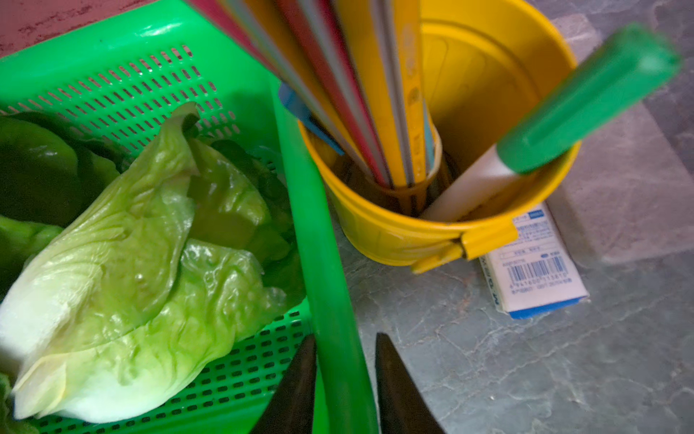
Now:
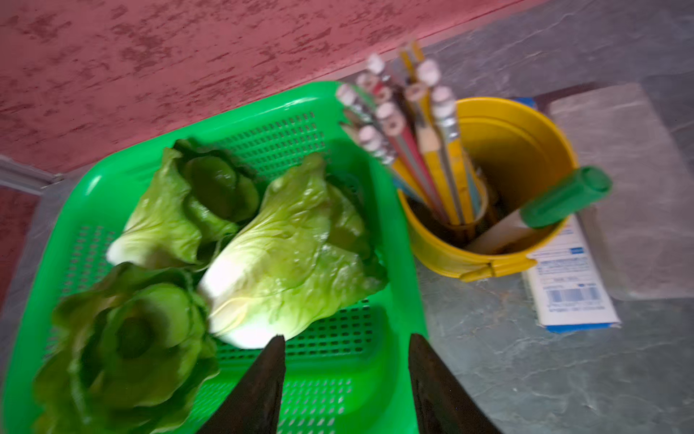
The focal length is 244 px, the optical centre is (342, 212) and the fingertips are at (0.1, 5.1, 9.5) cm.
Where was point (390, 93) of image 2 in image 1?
out of view
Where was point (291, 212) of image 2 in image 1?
[134, 194]
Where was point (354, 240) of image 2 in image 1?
[252, 231]
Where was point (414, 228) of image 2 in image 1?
[341, 198]
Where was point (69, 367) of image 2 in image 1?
out of view
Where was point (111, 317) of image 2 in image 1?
out of view
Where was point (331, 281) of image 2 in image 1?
[212, 303]
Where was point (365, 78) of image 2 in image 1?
out of view
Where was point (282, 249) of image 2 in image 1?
[119, 259]
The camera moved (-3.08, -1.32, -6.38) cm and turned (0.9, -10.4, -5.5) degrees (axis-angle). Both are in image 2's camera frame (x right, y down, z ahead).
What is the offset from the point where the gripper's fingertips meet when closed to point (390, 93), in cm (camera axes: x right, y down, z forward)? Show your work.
Same point in image 1: out of view, so can't triangulate
Depth by eye ≈ 8.9 cm
Right of the camera ≈ 1.8 cm
Down from the camera ≈ -4.1 cm
From the fingertips = (right, down, depth) - fingertips = (1.8, -4.1, 8.9) - (0.1, 5.1, 9.5) = (1.7, -9.2, -0.6) cm
Would closing now pinch that exact spot? no
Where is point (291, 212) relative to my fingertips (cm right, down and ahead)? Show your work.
Same point in image 1: (134, 194)
Lens distortion: small
Without the rotation = (134, 194) rotated by (-0.9, 10.4, 5.5) degrees = (203, 184)
Parallax in x = 203 - 291 = -88 px
Pixels from centre = 203 - 342 = -139 px
Depth = (focal length × move right - pixels from centre × move ahead) / parallax = (244 × (-3.08) - (-139) × (-6.38)) / (-88) = (-751.52 - 886.82) / (-88) = -1638.34 / (-88) = 18.6 cm
Right of the camera = (x - centre x) × depth / focal length = (291 - 342) × 18.6 / 244 = -3.9 cm
Down from the camera = (y - centre y) × depth / focal length = (212 - 212) × 18.6 / 244 = 0.0 cm
From the fingertips = (right, down, depth) - fingertips = (-3.9, 0.0, 18.6) - (0.1, 5.1, 9.5) = (-4.0, -5.1, 9.1) cm
Would closing now pinch that exact spot? no
